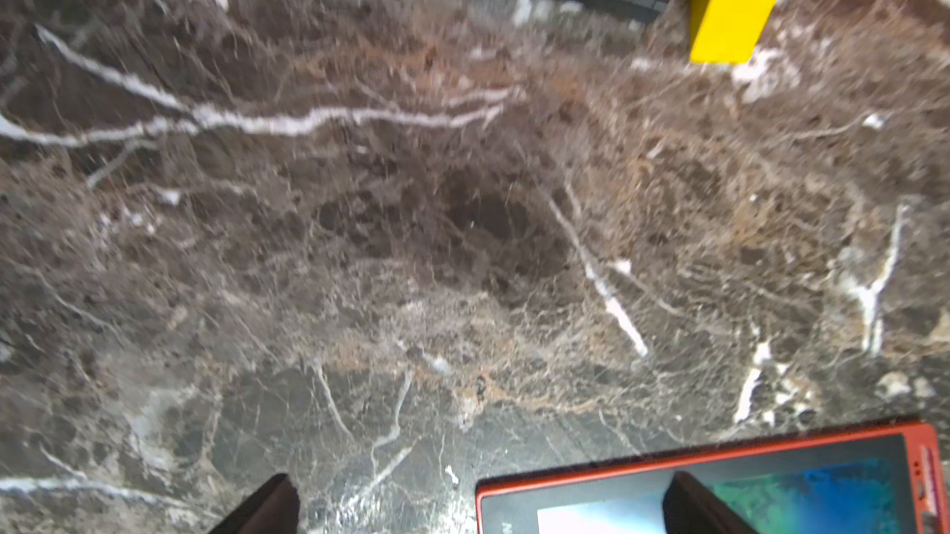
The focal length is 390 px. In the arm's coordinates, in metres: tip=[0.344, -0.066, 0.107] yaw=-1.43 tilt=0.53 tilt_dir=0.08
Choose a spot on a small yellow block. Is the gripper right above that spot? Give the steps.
Small yellow block: pixel (732, 5)
Going straight down, the gripper lands at: (470, 398)
Gap right in the image: about 0.116 m
Gap up in the image: about 0.166 m
Image right, in the arm's axes = (cos(yaw), sin(yaw)) = (cos(-1.43), sin(-1.43)) = (0.140, -0.990)
Image up, in the arm's axes = (-sin(yaw), cos(yaw)) = (0.990, 0.140)
Move = gap right * image right + gap up * image up = 0.116 * (0.140, -0.990) + 0.166 * (0.990, 0.140) = (0.181, -0.092) m
New position = tip + move = (0.344, -0.066) + (0.181, -0.092) = (0.525, -0.158) m
Length of the move = sqrt(0.181^2 + (-0.092)^2) = 0.203 m
Lined up (within 0.02 m)? 0.203 >= 0.02, so no
